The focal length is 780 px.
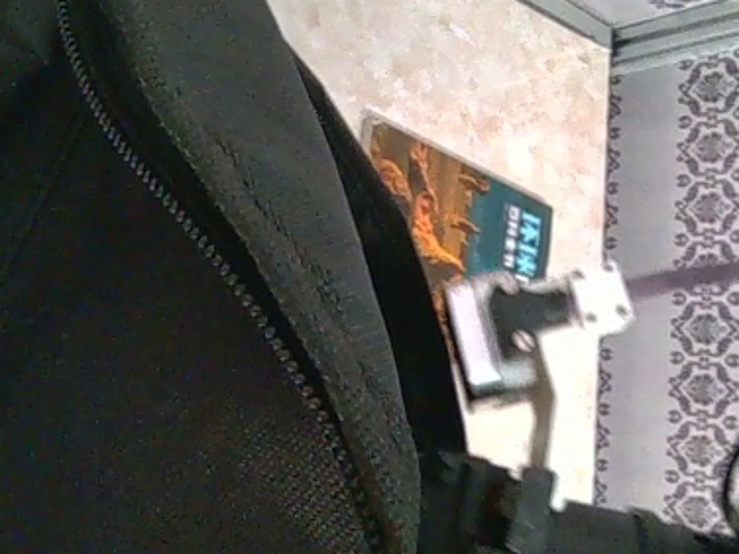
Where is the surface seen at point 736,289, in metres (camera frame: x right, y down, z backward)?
(0.351, 0.012, -0.728)

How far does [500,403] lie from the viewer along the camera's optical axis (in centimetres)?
24.4

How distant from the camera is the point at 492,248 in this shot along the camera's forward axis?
61.9 centimetres

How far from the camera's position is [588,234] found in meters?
0.73

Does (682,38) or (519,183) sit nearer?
(519,183)

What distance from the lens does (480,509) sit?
20.9 cm

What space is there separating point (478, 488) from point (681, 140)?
2.185 feet

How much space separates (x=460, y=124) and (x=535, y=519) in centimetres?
44.3

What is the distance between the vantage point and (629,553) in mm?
208

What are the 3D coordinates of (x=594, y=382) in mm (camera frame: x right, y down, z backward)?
(217, 102, -736)

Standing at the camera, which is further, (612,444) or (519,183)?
(612,444)

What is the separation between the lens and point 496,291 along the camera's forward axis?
0.787 feet

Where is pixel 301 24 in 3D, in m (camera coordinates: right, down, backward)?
(-0.043, -0.159, -0.501)

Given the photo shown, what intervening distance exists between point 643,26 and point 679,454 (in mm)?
433

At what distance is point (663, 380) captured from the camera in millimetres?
770

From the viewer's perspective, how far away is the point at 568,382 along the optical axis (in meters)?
0.71

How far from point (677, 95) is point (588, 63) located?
11.8 centimetres

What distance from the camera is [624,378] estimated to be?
0.80 m

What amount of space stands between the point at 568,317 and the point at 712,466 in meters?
0.59

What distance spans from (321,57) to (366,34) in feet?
0.15
